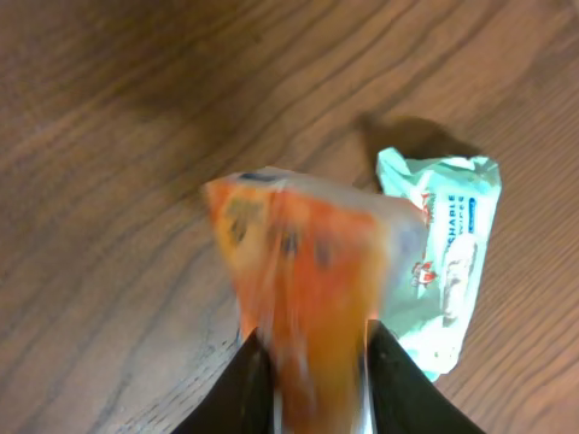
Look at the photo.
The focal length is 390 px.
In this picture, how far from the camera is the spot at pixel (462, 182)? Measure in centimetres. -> 18.2 centimetres
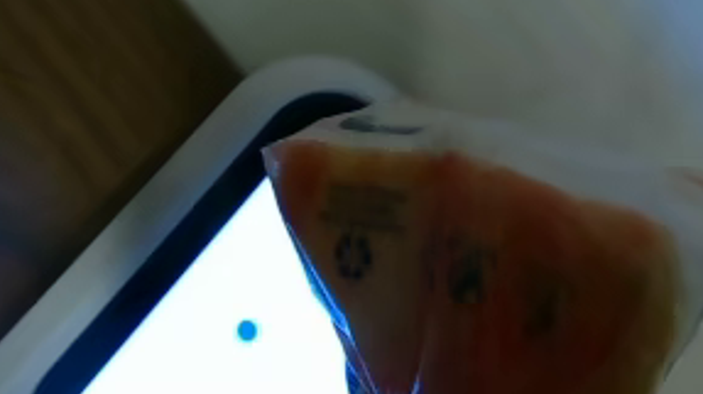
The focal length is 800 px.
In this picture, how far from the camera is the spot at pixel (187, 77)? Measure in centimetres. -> 23.8 centimetres
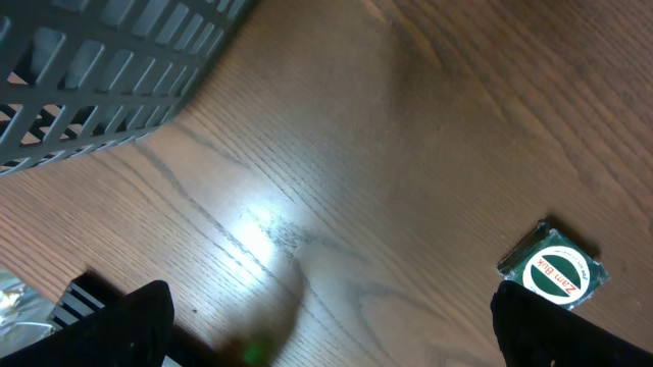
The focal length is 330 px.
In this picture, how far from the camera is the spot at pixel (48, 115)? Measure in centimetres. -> 16.8 centimetres
